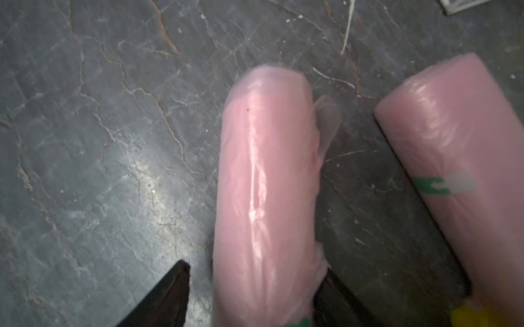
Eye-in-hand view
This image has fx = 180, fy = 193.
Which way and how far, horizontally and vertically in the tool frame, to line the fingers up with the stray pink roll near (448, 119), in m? 0.093 right; 0.066 up
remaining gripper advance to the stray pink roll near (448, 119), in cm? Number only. 2.6
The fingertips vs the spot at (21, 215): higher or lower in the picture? lower
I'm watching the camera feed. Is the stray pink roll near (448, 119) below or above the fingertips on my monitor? above
